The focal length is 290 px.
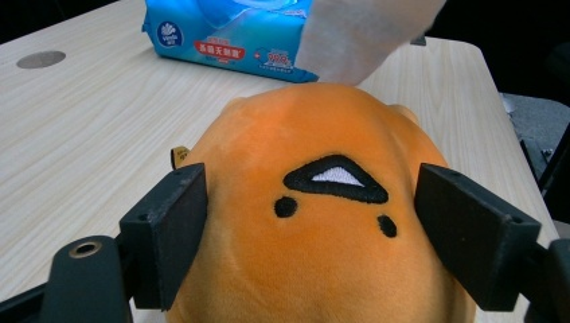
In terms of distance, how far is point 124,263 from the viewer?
0.061m

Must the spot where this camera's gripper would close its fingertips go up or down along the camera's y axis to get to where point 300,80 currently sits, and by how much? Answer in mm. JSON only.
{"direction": "up", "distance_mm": 94}

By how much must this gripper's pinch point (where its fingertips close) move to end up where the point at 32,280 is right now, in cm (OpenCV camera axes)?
(-14.6, 5.7, 4.4)

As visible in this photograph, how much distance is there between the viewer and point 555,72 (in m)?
0.318

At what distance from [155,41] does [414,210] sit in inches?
13.51

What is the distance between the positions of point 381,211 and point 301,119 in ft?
0.153

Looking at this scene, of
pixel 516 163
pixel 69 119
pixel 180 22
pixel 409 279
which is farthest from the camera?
pixel 180 22

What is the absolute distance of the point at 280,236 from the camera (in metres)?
0.084

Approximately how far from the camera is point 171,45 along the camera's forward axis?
33.0 cm

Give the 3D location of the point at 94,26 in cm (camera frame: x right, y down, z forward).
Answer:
(-28.0, -19.9, 42.5)

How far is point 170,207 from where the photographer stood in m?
0.068

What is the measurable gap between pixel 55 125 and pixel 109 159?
0.077 metres

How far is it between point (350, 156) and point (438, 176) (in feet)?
0.091

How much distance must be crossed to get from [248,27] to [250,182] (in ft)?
0.794

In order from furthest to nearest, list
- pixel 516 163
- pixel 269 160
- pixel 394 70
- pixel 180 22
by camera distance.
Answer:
pixel 394 70 → pixel 180 22 → pixel 516 163 → pixel 269 160

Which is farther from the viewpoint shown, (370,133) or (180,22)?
(180,22)

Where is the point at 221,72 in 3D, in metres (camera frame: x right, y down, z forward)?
(-0.072, -0.101, 0.329)

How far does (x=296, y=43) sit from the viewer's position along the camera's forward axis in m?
0.283

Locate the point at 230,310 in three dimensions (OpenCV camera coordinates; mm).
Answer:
(-15, 40, 78)

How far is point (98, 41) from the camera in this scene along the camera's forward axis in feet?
1.266

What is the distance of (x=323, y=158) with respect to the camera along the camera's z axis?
99mm

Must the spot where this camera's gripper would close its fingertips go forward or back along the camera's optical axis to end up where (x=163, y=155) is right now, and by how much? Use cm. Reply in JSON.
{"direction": "forward", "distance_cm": 11.7}

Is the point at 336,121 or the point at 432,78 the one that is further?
the point at 432,78

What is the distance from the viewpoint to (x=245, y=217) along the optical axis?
3.48 inches

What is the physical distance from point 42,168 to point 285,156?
0.217 metres

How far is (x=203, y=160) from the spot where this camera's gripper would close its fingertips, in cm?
4.2

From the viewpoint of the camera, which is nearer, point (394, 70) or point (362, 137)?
point (362, 137)
